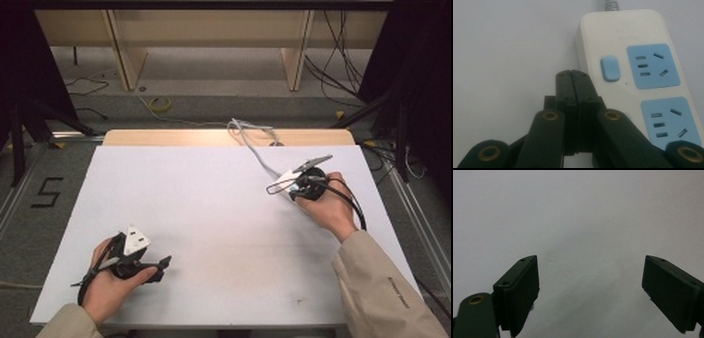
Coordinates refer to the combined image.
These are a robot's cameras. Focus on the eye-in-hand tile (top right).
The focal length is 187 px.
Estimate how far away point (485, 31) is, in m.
0.172
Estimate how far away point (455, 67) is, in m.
0.160
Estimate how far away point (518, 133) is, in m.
0.145
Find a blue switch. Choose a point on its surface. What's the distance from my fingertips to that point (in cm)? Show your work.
Where the fingertips would meet: at (568, 87), depth ≈ 11.2 cm
Blue switch: at (610, 68), depth ≈ 13.5 cm
Ahead = object depth − fingertip depth = 13.5 − 11.2 = 2.3 cm
Right of the fingertips ≈ 3.2 cm
Down from the fingertips ≈ -1.2 cm
Distance = √(ahead² + right² + down²) = √(2.3² + 3.2² + (-1.2)²) = 4.1 cm
